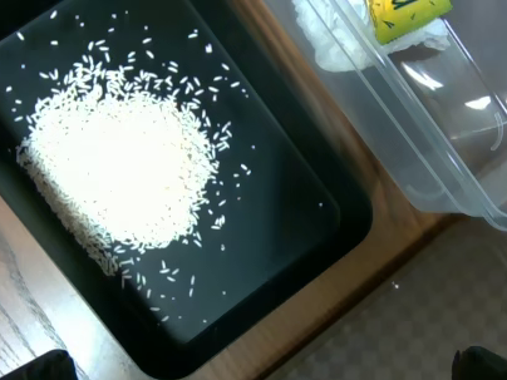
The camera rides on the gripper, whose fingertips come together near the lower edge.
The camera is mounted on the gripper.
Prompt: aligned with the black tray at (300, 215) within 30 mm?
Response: no

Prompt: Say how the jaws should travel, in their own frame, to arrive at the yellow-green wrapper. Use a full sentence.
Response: The gripper-frame move from the fingertips to the yellow-green wrapper is 89 mm right, 73 mm up and 237 mm forward.

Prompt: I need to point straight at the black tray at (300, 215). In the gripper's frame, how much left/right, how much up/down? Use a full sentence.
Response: The alignment correction needed for the black tray at (300, 215) in the gripper's own frame is 28 mm right and 56 mm down.

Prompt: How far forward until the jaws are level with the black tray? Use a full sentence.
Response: Depth-wise, along the approach, the black tray lies in front of the fingers by 210 mm.

